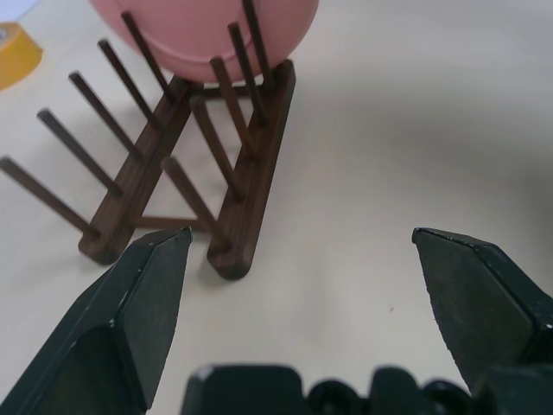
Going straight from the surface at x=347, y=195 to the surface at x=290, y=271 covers 6.0 centimeters.
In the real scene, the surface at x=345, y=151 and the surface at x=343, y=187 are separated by 3.1 centimeters, point to point.
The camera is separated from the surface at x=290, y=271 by 19.2 centimeters.
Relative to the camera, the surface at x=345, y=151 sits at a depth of 23.5 centimeters.
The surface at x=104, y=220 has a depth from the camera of 21.7 centimeters.
